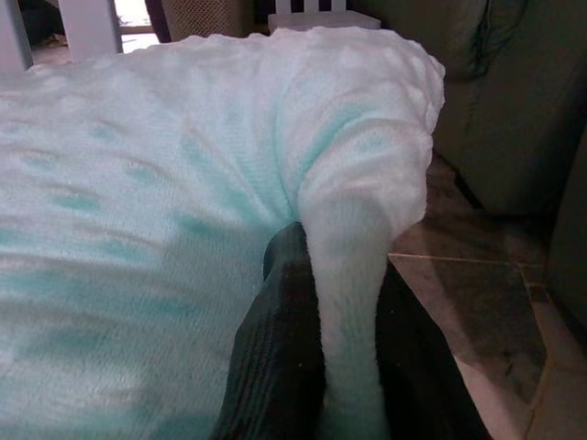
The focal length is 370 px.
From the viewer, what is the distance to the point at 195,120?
0.388ft

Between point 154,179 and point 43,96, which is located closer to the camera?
point 154,179

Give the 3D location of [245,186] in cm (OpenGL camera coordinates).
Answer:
(-1.4, 0.9, -10.9)

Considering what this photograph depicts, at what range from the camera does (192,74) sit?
0.129 metres

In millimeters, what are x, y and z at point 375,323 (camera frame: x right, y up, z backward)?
(13, -17, -61)

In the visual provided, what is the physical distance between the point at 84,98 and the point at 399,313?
0.421 feet

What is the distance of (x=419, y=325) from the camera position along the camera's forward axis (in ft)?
0.204

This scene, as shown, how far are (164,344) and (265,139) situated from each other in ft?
0.201

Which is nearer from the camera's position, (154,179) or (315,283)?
(315,283)

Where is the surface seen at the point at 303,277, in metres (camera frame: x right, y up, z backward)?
(0.002, -0.011, -0.065)

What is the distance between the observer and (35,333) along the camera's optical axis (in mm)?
76

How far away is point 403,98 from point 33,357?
0.344ft

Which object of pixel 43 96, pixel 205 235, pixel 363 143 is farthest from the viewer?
pixel 43 96

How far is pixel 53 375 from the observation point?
0.072 m

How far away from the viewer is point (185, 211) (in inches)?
4.17

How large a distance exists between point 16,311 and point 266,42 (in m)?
0.112

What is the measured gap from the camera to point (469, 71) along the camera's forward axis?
0.674m

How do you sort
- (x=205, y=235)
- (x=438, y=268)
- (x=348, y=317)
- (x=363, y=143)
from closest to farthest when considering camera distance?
1. (x=348, y=317)
2. (x=363, y=143)
3. (x=205, y=235)
4. (x=438, y=268)

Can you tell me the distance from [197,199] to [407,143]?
0.195 ft

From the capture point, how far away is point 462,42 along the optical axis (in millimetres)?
641

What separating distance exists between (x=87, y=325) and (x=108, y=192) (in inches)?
1.64

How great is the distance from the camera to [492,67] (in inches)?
24.89

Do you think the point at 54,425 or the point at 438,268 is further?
the point at 438,268
